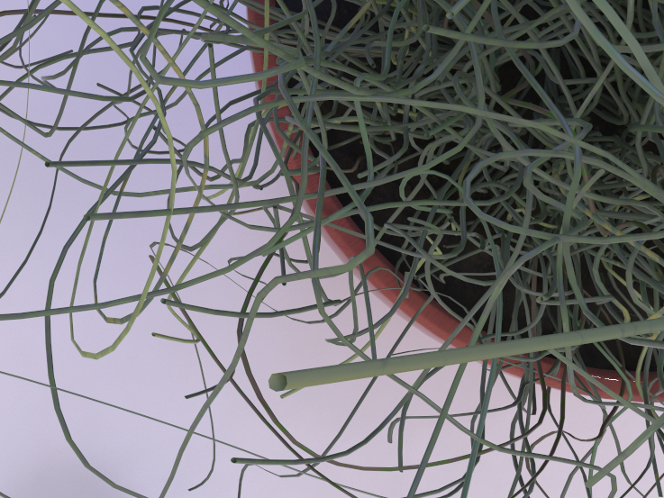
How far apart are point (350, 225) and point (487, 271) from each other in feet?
0.15

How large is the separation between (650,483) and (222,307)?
192 mm

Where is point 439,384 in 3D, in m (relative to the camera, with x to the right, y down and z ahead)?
(0.04, 0.06, 0.33)

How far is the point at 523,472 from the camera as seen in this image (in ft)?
1.09

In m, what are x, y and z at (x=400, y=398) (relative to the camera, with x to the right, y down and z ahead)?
(0.03, 0.06, 0.33)

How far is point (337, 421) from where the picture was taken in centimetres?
33

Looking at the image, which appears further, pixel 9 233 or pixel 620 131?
pixel 9 233

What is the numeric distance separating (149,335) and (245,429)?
2.2 inches

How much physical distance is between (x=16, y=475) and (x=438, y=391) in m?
0.18

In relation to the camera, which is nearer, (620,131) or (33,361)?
(620,131)

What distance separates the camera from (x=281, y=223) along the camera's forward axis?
33 cm

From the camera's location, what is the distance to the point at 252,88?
33 centimetres

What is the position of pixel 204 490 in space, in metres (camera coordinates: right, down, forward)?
(-0.05, 0.10, 0.32)

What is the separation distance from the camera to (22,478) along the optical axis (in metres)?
0.32

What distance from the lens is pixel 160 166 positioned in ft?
1.08

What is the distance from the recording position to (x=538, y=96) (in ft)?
0.78

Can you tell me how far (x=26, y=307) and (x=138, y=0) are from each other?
14cm

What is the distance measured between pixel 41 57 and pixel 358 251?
0.18 metres

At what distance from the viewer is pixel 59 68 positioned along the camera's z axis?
1.09 ft

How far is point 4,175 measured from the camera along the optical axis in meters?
0.33

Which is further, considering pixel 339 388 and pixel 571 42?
pixel 339 388
